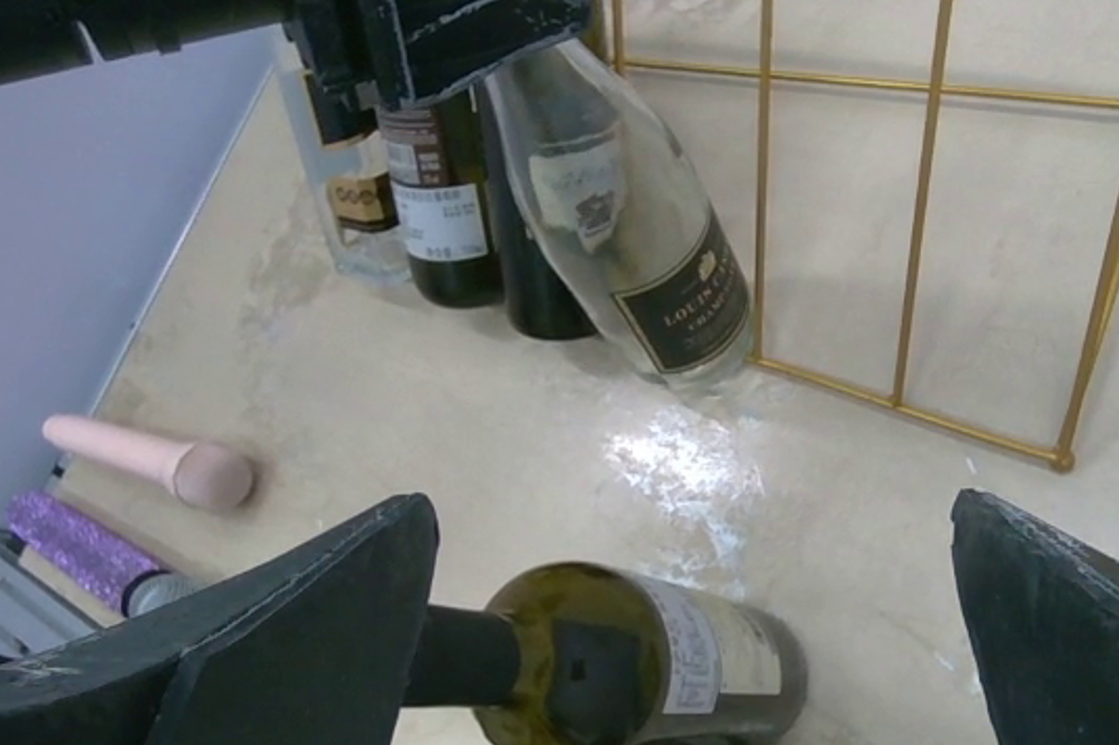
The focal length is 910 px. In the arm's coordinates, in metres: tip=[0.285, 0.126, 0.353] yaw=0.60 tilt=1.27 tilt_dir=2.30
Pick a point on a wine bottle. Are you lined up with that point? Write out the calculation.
Wine bottle: pixel (621, 675)
Spot straight below the gripper: (964, 726)
Gap right in the image ≈ -0.084 m
Gap up in the image ≈ 0.004 m
Image right, in the arm's axes = (cos(yaw), sin(yaw)) = (cos(0.60), sin(0.60)) = (0.825, 0.565)
Image up, in the arm's axes = (-sin(yaw), cos(yaw)) = (-0.565, 0.825)
Move = gap right · image right + gap up · image up = -0.084 · (0.825, 0.565) + 0.004 · (-0.565, 0.825) = (-0.072, -0.044) m
Target = tip + move = (0.285, 0.126) + (-0.072, -0.044) = (0.213, 0.082) m
Length of the move = √((-0.072)² + (-0.044)²) = 0.084 m
Lined up (within 0.02 m)? 0.084 ≥ 0.02, so no
